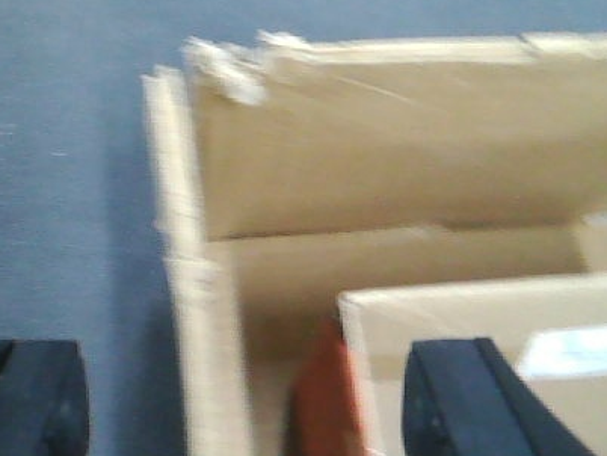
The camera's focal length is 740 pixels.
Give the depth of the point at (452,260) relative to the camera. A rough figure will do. 0.46m
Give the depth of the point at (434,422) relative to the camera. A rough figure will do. 0.09m
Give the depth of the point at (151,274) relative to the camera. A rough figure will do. 0.44m
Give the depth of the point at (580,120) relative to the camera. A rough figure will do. 0.37m
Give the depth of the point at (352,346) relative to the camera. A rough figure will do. 0.29m
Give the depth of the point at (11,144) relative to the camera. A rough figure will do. 0.46m
